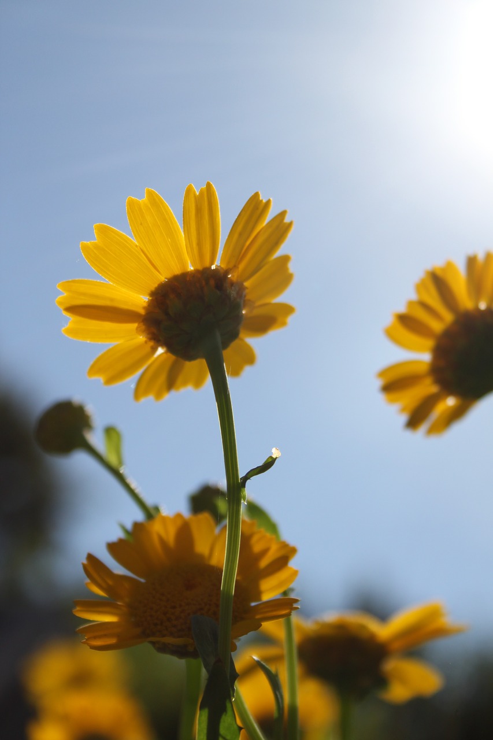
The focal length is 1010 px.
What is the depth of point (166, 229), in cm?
18.5
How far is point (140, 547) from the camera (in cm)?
18.3
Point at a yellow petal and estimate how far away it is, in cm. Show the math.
Position in the image: (158, 234)
Edge pixels: (136, 198), (177, 274)
Size in pixels = sqrt((177 - 136)^2 + (274 - 198)^2) = 86 px
Actual size ≈ 1.6 cm
Distance from the camera = focal length * actual size / size in pixels = 1010 * 1.6 / 86 = 18.8 cm
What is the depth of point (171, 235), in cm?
18.6
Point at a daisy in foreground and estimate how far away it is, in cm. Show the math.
Position in the image: (179, 291)
Edge pixels: (73, 338), (290, 229)
Size in pixels = sqrt((290 - 73)^2 + (338 - 229)^2) = 243 px
Actual size ≈ 4.5 cm
Distance from the camera = focal length * actual size / size in pixels = 1010 * 4.5 / 243 = 18.7 cm
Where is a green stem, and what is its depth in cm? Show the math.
Position in the image: (232, 491)
Edge pixels: (218, 333), (226, 671)
Size in pixels = sqrt((226 - 218)^2 + (671 - 333)^2) = 338 px
Actual size ≈ 5.1 cm
Distance from the camera = focal length * actual size / size in pixels = 1010 * 5.1 / 338 = 15.2 cm
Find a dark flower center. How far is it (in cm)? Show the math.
Position in the image: (194, 311)
Edge pixels: (140, 335), (245, 288)
Size in pixels = sqrt((245 - 140)^2 + (335 - 288)^2) = 115 px
Actual size ≈ 2.1 cm
Distance from the camera = focal length * actual size / size in pixels = 1010 * 2.1 / 115 = 18.4 cm
